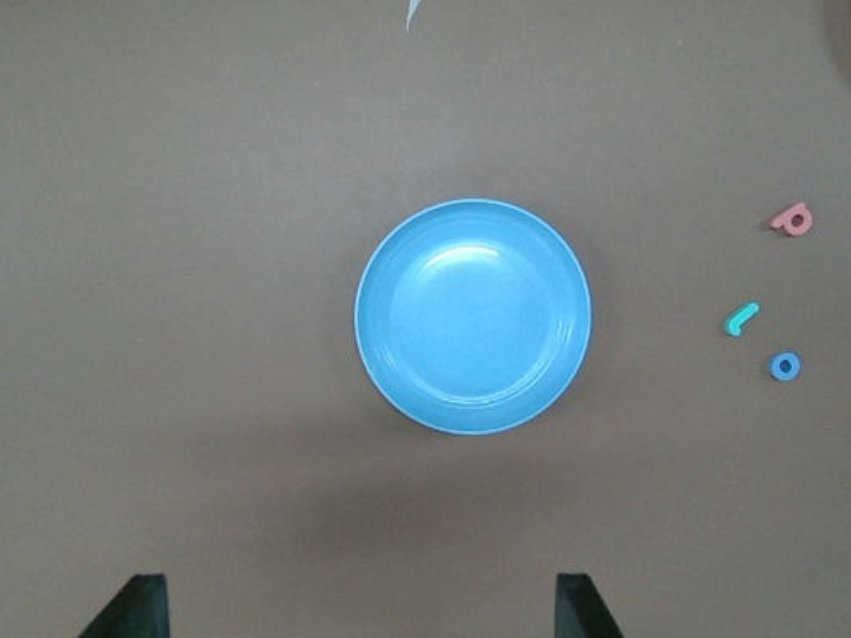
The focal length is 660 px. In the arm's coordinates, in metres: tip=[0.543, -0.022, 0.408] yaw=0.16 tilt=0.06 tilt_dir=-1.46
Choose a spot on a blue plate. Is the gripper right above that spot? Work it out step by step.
Blue plate: pixel (473, 307)
Spot straight below the gripper: (394, 345)
Offset right in the image ≈ 0.068 m
Offset up in the image ≈ 0.030 m
Image right, in the arm's axes = (cos(yaw), sin(yaw)) = (cos(0.16), sin(0.16)) = (0.987, 0.159)
Image up, in the arm's axes = (-sin(yaw), cos(yaw)) = (-0.159, 0.987)
Move = offset right × image right + offset up × image up = 0.068 × (0.987, 0.159) + 0.030 × (-0.159, 0.987) = (0.062, 0.040) m
Goal = tip + move = (0.543, -0.022) + (0.062, 0.040) = (0.605, 0.018) m
Length of the move = √(0.062² + 0.040²) = 0.074 m
Lined up (within 0.02 m)? 0.074 ≥ 0.02, so no
